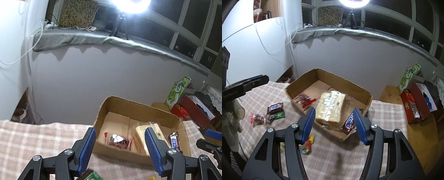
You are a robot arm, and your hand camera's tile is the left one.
Tell me the distance between the camera and the surface at [52, 116]. (in cm) Answer: The surface at [52, 116] sits about 76.6 centimetres away.
Tell me the distance between the camera and the cardboard box located at [141, 107]. (in cm) Answer: 34.6 centimetres, roughly.
distance from the cardboard box located at [141, 107] to the surface at [137, 28]? (in cm) Answer: About 126.0 centimetres.
What's the range from the camera to the surface at [137, 28]? (in cm) Answer: 126.0 centimetres or so.
Depth to the surface at [43, 30], please. (in cm) Answer: About 55.1 centimetres.
Estimate depth: the surface at [159, 89]. (in cm) Answer: 85.6 centimetres, roughly.
Calculate the distance from the surface at [111, 43] to the surface at [159, 89]. (in cm) Answer: Just about 53.1 centimetres.
